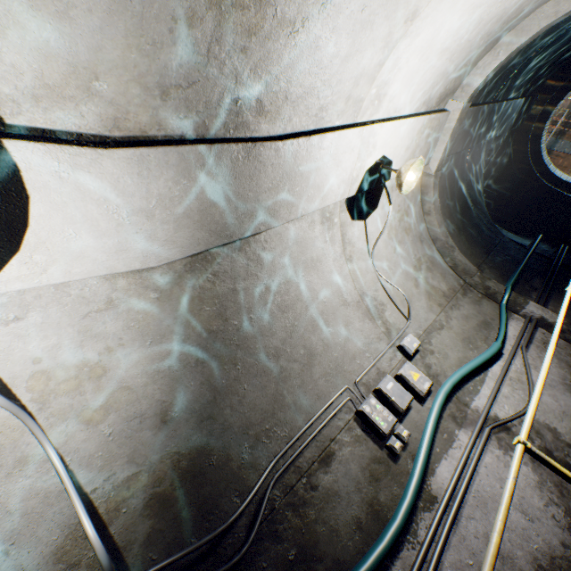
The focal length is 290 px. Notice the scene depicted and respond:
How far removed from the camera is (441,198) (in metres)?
6.02

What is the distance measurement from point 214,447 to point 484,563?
1979 mm

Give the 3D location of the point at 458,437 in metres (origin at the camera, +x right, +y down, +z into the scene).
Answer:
(2.02, 1.78, 3.34)

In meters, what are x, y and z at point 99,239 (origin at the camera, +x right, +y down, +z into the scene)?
(-1.13, -0.28, 1.74)

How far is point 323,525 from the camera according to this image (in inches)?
99.7

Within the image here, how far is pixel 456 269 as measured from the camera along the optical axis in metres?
5.47

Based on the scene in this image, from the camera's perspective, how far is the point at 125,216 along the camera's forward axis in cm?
177

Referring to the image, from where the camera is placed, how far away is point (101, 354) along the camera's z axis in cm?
207

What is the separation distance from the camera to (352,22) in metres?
2.02

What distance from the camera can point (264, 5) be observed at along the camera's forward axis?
1553mm

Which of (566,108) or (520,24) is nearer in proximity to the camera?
(520,24)

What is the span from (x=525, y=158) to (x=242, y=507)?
12278 mm

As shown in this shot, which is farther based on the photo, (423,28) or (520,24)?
(520,24)

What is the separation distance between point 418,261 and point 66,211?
5.11 meters

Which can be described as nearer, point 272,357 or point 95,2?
point 95,2

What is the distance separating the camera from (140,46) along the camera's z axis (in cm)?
138

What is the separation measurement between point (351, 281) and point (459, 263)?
2696 mm

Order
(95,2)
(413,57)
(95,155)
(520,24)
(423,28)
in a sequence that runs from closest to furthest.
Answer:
(95,2)
(95,155)
(423,28)
(413,57)
(520,24)

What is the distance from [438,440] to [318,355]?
1.65 meters

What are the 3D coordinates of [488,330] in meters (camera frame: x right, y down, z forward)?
(3.33, 0.74, 4.69)

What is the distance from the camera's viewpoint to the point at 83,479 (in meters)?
1.93

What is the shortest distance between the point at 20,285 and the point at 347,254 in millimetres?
3455

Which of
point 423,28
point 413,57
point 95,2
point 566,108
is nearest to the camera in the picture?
point 95,2
